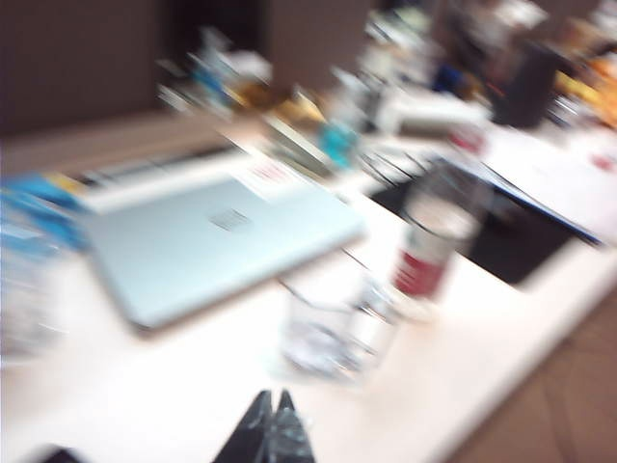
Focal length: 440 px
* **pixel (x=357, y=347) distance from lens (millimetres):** 438
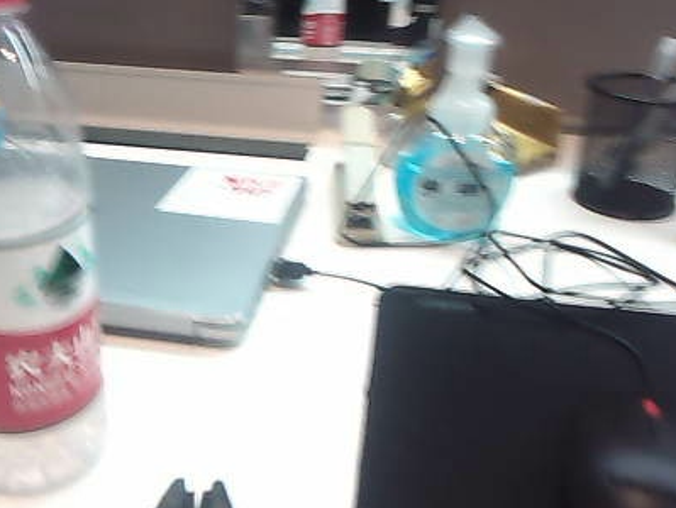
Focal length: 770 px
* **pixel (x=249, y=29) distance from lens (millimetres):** 780
